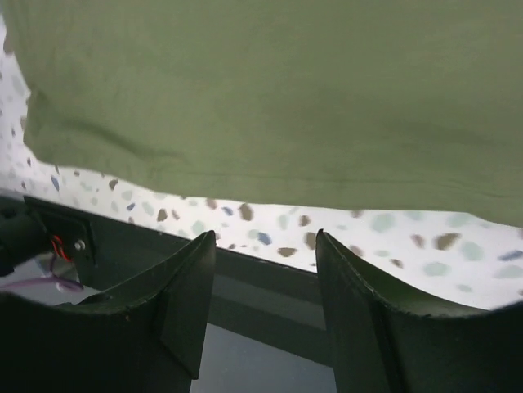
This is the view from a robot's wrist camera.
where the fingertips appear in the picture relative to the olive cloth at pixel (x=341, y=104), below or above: Below
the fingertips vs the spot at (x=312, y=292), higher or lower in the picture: Higher
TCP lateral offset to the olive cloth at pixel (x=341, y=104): Right: 5.8 cm
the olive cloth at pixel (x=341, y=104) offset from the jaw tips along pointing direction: 13.3 cm
